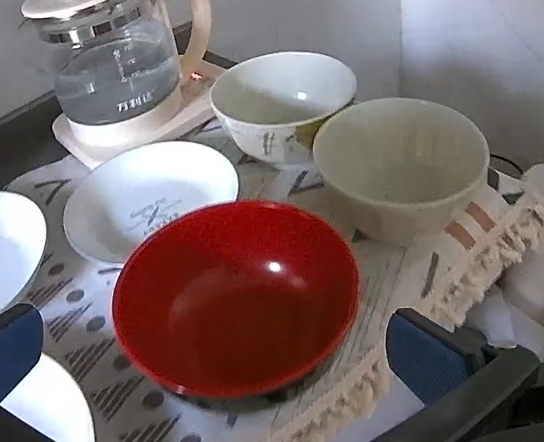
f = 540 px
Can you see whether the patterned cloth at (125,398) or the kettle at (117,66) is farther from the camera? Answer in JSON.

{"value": "kettle"}

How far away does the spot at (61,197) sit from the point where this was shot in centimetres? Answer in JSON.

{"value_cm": 56.8}

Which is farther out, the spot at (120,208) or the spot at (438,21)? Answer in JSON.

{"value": "spot at (438,21)"}

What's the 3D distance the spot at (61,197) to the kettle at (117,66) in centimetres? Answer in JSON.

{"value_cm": 16.0}

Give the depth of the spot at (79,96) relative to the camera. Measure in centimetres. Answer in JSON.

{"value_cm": 55.7}

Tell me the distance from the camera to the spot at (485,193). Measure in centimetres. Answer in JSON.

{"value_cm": 50.6}

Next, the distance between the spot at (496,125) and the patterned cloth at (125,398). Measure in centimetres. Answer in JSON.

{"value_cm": 107.1}

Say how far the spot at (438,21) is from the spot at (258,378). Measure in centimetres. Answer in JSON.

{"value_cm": 101.5}

